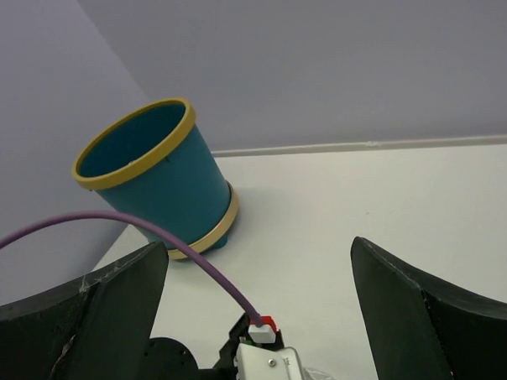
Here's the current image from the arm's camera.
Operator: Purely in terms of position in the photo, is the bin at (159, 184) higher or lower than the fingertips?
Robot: higher
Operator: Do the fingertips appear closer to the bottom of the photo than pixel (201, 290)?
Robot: no
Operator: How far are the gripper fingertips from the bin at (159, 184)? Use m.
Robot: 0.45
